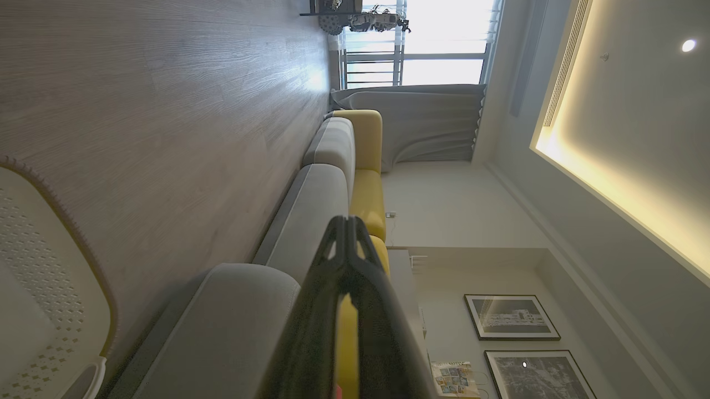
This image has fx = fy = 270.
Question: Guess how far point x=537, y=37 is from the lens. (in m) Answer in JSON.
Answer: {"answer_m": 3.45}

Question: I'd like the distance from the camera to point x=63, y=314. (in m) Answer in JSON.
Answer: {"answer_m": 0.34}

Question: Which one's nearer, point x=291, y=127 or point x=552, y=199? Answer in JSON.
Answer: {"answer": "point x=291, y=127"}

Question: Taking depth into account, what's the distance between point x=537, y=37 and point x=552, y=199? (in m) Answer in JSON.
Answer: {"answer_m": 2.14}

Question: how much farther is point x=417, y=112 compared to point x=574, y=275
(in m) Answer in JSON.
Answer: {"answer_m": 1.52}

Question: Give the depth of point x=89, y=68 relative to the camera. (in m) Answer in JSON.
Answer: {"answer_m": 0.47}

